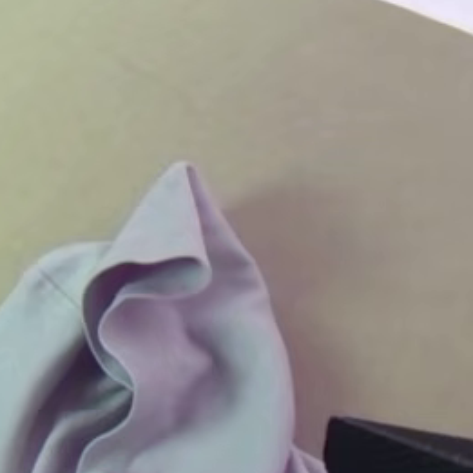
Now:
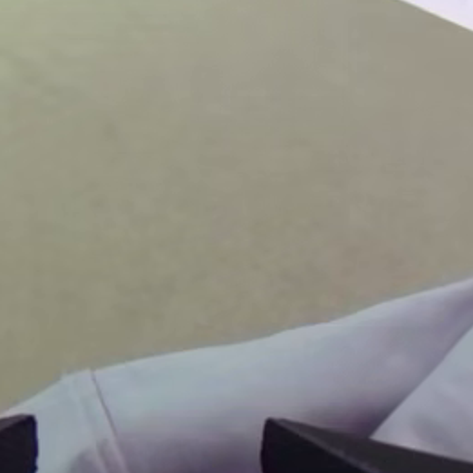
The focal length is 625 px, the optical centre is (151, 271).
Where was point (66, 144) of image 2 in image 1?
[159, 108]
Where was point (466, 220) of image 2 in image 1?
[388, 131]
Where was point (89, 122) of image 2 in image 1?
[170, 94]
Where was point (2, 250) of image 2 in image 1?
[135, 169]
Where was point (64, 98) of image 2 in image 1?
[152, 80]
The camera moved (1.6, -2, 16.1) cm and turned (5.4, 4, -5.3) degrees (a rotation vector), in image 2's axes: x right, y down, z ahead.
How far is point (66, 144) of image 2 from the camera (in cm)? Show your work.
Same point in image 1: (159, 108)
Lens distortion: too large to triangulate
Depth by eye: about 20.8 cm
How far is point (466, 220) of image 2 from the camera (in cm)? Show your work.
Same point in image 1: (388, 131)
Lens distortion: too large to triangulate
Depth by eye: about 17.7 cm
